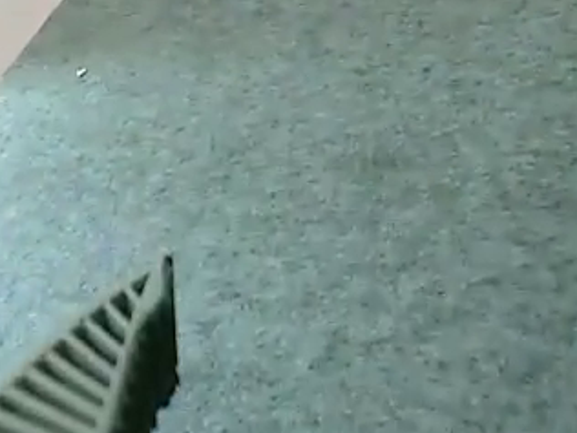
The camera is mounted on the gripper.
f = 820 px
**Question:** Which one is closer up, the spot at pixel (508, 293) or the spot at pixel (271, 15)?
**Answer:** The spot at pixel (508, 293) is closer.

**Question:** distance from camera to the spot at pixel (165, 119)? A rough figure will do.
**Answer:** It's about 452 mm away.

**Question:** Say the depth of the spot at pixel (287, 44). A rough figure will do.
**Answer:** 461 mm, roughly.

